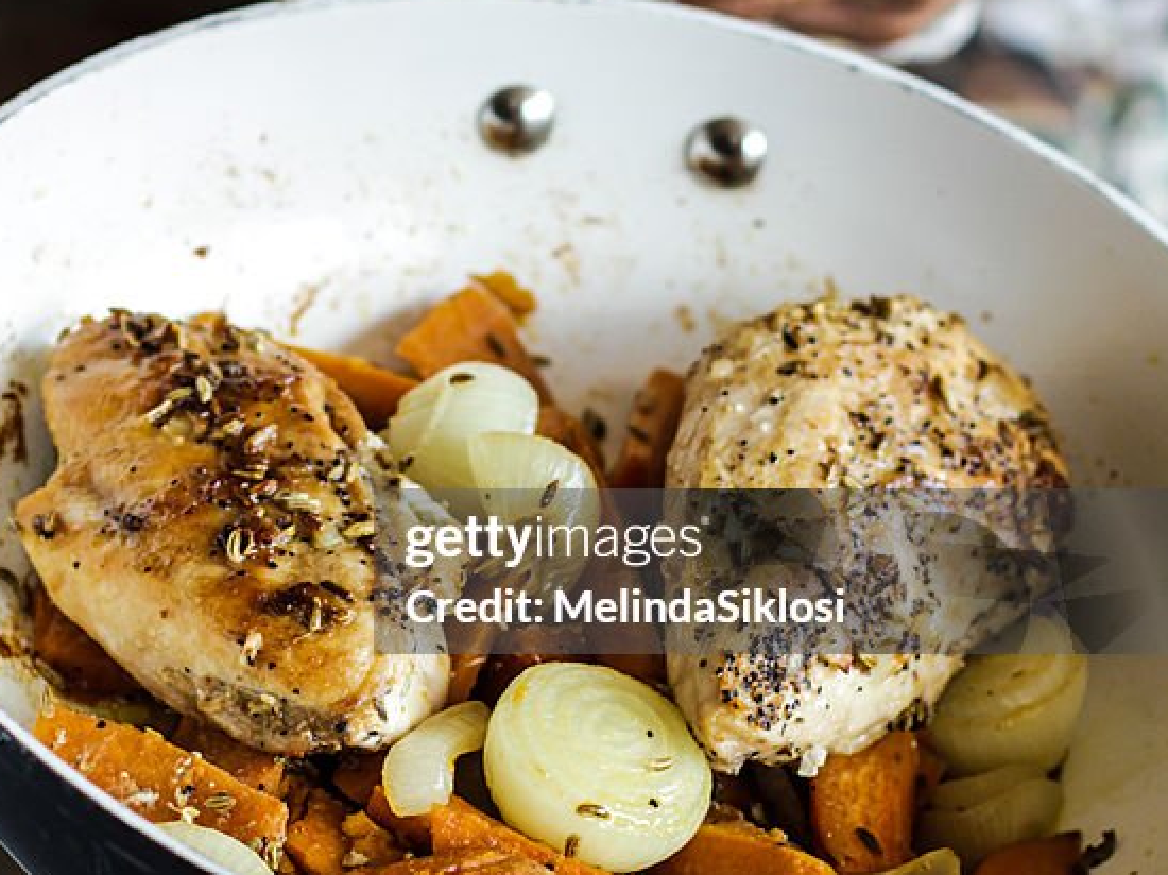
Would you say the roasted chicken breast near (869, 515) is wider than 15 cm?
no
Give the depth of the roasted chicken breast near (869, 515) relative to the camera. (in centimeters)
66.3 cm
